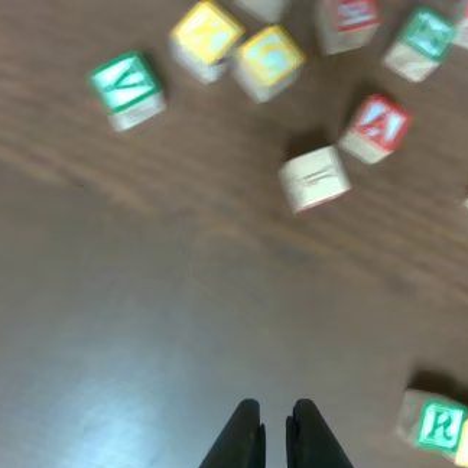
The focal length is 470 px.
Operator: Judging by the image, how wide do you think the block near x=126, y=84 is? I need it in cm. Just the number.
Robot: 3.3
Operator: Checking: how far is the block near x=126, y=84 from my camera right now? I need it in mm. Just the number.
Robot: 277
